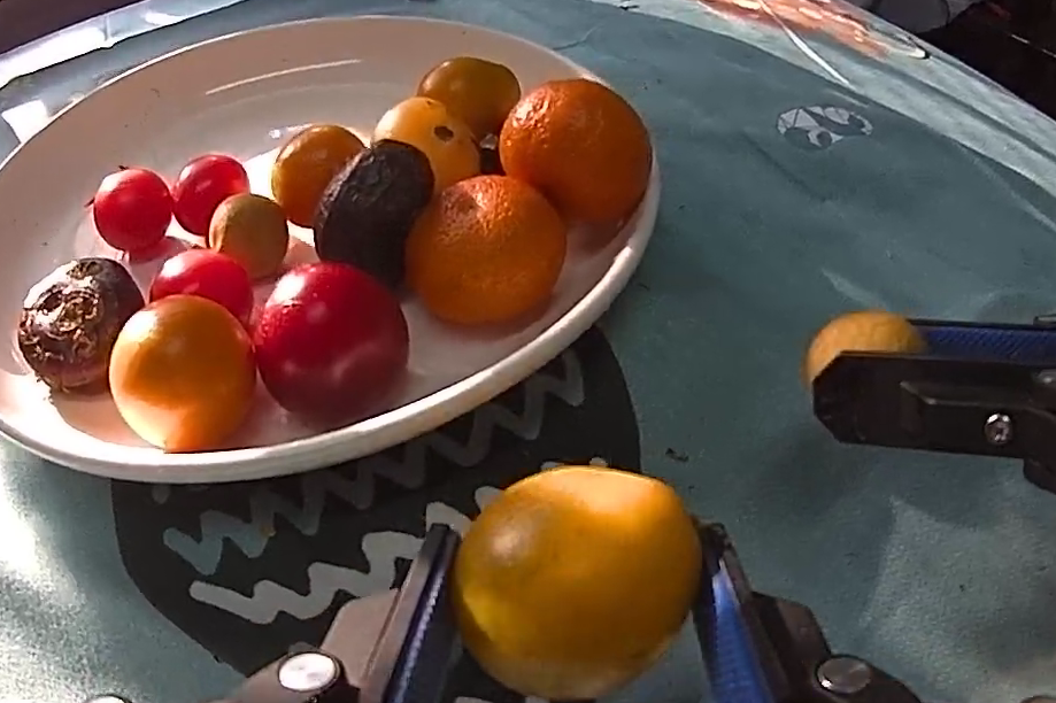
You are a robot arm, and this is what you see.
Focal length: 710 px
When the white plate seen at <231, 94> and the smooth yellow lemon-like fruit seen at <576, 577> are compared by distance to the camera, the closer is the smooth yellow lemon-like fruit.
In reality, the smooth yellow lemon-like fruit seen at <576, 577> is 3.7 cm wide.
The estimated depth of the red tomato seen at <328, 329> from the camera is 16.0 cm.
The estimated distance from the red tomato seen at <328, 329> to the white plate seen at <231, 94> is 19.9 cm.
